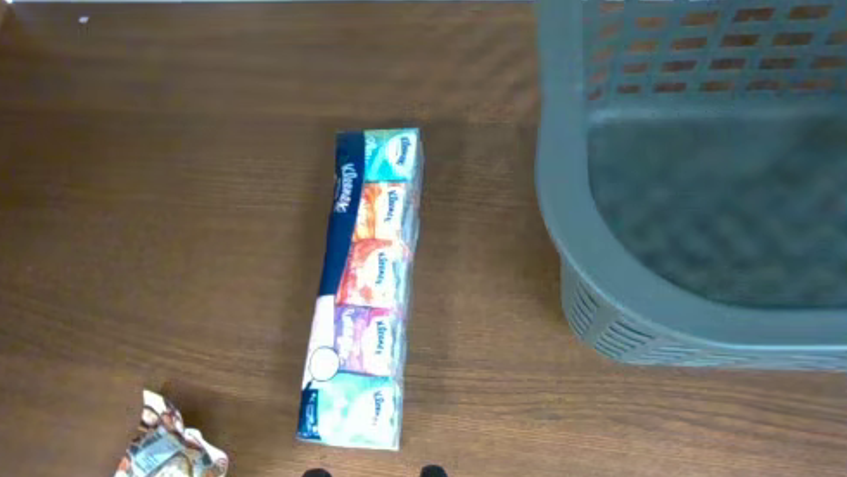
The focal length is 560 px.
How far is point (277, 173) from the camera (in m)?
0.561
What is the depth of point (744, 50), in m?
0.439
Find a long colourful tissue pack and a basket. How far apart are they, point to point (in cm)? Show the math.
Long colourful tissue pack: pixel (351, 403), depth ≈ 42.1 cm
Basket: pixel (745, 139), depth ≈ 46.9 cm
Gap in the image plane ≈ 39.1 cm
Depth gap = 46.9 - 42.1 = 4.8 cm
Distance = √(gap in the image plane² + depth gap²) = √(39.1² + 4.8²) = 39.4 cm
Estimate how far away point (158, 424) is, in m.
0.491
